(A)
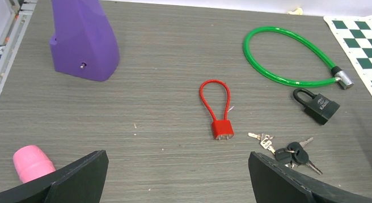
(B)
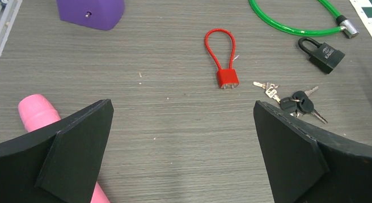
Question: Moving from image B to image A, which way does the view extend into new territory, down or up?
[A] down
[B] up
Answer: B

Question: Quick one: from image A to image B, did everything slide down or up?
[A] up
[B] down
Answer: A

